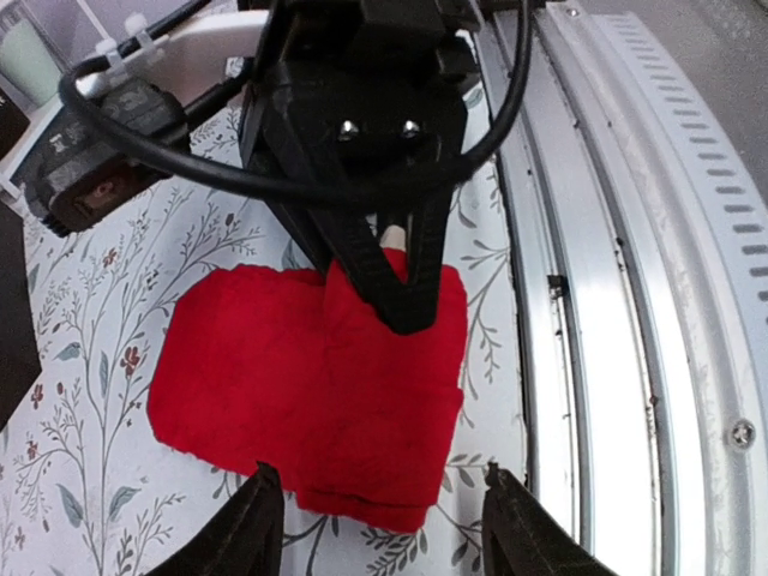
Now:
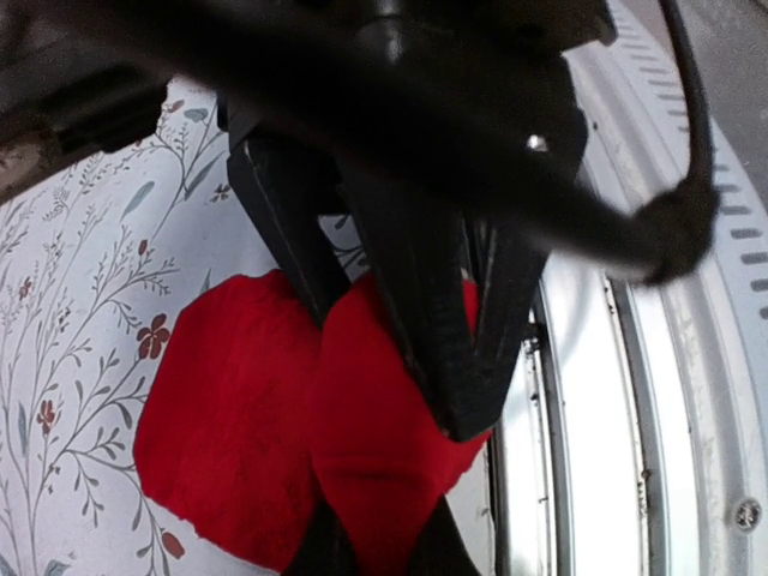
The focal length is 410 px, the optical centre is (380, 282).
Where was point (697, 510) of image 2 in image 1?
[698, 429]
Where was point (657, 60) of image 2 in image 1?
[667, 69]
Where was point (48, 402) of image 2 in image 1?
[133, 348]
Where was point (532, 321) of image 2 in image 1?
[556, 274]
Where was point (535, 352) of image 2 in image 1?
[559, 298]
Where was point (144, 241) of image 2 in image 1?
[231, 214]
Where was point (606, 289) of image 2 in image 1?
[617, 252]
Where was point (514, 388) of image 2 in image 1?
[540, 326]
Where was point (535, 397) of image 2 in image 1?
[559, 333]
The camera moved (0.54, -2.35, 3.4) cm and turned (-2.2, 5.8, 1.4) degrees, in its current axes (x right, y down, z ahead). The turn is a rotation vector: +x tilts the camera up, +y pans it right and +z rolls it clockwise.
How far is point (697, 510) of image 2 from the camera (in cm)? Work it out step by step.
Match in image 1: (698, 429)
Lens distortion: too large to triangulate
Depth ≈ 8.1 cm
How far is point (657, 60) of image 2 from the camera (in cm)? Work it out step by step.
Match in image 1: (667, 69)
Lens distortion: too large to triangulate
Depth ≈ 16.1 cm
